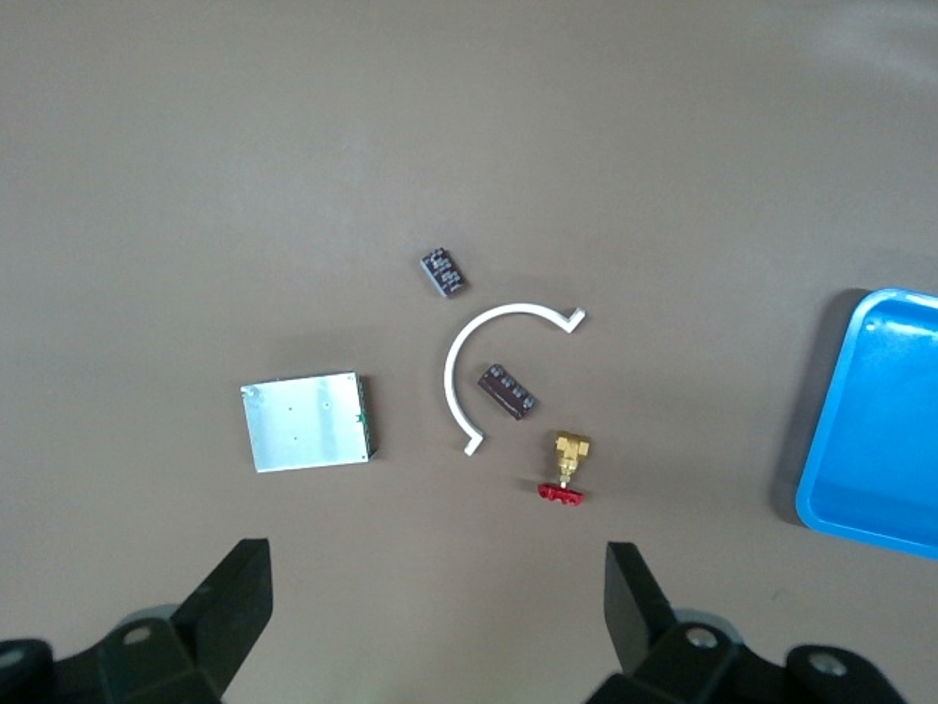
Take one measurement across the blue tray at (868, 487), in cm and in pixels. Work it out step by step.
True size ≈ 25.8 cm
Edges: (866, 297), (866, 541)
Size in the image = 541 - 297 = 244 px
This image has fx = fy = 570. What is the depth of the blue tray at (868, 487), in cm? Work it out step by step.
Depth = focal length · true size / size in the image = 570 · 25.8 / 244 = 60.3 cm
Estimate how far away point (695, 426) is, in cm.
62.7
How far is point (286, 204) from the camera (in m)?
0.630
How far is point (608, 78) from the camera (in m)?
0.590
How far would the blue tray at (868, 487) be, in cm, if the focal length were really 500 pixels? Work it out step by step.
Depth = focal length · true size / size in the image = 500 · 25.8 / 244 = 52.9 cm
